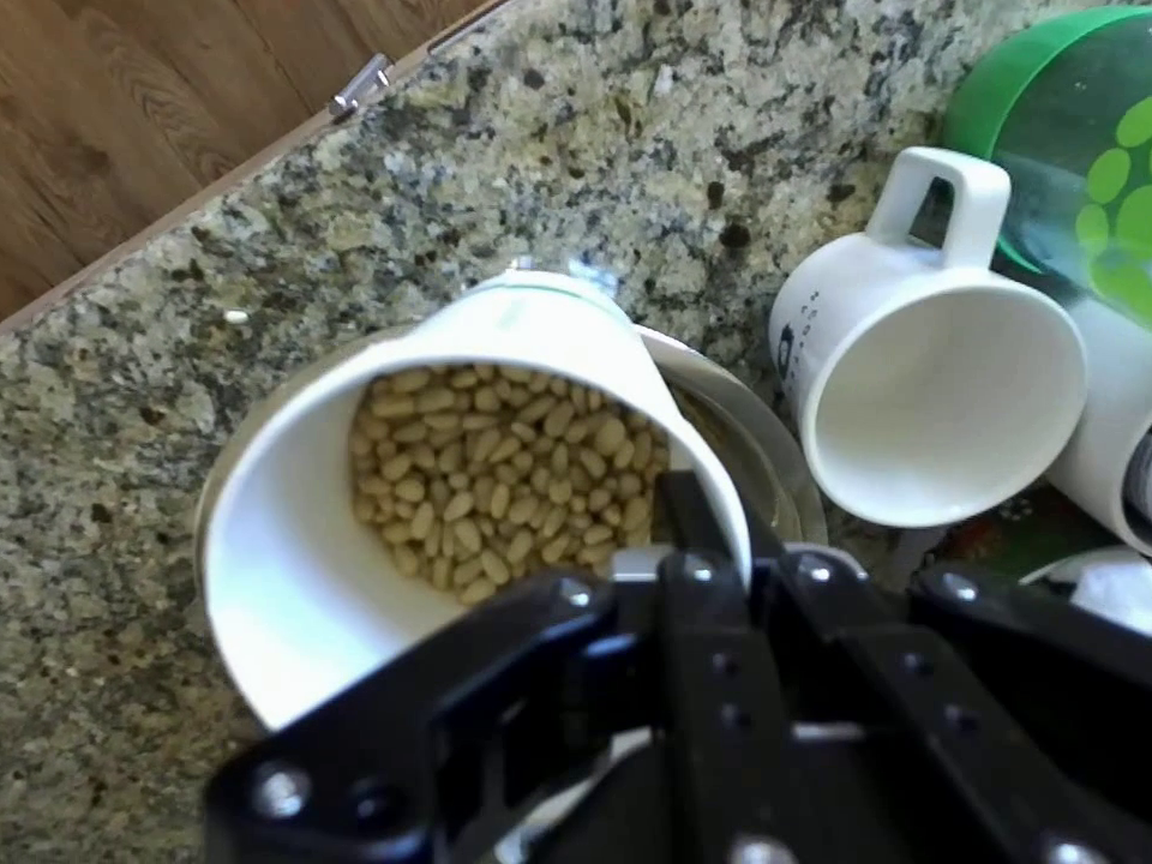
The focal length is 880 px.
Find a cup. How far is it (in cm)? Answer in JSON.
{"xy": [928, 355], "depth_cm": 35.3}
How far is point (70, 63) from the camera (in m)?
1.120
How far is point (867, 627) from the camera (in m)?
0.106
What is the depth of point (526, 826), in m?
0.113
